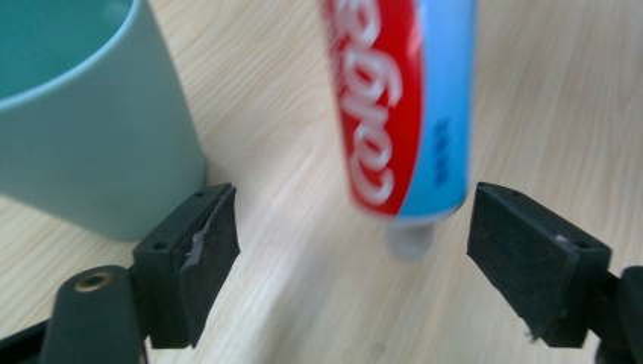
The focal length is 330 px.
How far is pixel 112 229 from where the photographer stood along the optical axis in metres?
0.15

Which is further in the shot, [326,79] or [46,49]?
[326,79]

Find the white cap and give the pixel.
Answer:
[410, 241]

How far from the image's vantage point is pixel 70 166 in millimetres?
102

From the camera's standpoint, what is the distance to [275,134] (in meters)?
0.20

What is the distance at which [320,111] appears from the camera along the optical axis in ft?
0.70

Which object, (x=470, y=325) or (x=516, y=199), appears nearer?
(x=516, y=199)

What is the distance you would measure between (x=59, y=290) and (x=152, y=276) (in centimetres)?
1.5

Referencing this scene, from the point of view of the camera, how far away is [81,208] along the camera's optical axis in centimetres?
12.2

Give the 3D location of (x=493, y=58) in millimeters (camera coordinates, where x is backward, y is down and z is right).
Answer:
(-244, -93, 128)

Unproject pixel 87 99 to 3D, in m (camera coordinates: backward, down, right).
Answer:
(-0.089, -0.023, -0.064)

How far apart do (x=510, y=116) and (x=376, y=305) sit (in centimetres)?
15.4

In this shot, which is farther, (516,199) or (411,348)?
(411,348)

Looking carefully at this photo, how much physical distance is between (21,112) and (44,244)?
0.388 feet

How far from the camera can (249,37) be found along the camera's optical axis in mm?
248

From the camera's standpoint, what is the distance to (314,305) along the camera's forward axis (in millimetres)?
155

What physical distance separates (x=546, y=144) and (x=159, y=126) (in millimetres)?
218

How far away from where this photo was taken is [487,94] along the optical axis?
0.23 meters
